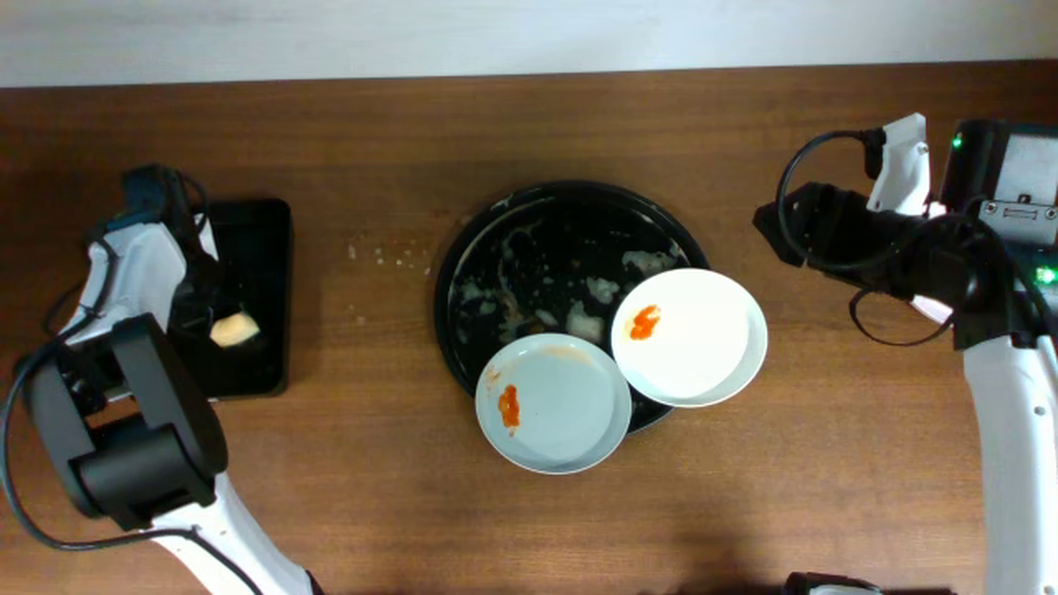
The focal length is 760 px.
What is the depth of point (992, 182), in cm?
48.0
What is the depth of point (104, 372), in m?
0.533
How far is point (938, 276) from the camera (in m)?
0.479
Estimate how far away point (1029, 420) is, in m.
0.413
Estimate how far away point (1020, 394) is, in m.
0.418
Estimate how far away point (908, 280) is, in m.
0.547
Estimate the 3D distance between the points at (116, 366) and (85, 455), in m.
0.064
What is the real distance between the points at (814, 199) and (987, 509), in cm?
25.4
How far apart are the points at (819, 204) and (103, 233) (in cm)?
61.1
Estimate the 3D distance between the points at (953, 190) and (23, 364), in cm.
63.4
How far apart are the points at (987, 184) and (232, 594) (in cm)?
63.4
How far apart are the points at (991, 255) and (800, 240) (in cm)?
16.6
